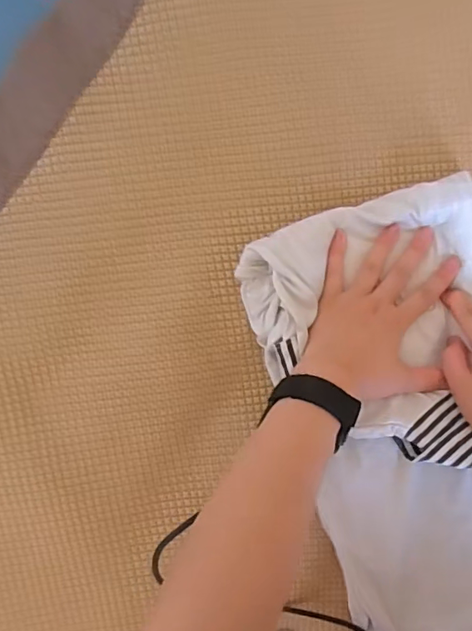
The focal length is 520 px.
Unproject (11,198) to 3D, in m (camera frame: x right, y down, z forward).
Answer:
(-0.166, -0.083, 0.438)

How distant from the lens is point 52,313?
437 mm

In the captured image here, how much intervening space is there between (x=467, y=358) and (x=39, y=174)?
36.9 cm

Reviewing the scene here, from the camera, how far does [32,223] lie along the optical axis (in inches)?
17.11

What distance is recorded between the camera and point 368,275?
0.423 metres

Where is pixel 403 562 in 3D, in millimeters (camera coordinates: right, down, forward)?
(149, 219, 415)

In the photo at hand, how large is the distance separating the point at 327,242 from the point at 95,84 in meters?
0.211

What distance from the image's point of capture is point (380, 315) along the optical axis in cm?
40.7

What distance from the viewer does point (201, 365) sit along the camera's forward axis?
439 mm

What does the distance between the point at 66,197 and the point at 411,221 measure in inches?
10.80

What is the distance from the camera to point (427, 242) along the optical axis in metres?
0.431

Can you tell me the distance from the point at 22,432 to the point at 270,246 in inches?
10.03

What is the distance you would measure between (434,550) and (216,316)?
282mm

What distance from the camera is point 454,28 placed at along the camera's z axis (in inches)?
17.33

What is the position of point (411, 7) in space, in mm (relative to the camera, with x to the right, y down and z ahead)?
(146, -242, 445)

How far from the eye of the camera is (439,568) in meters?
0.417

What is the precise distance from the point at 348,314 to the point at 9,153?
0.286 meters

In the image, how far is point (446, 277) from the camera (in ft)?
1.387
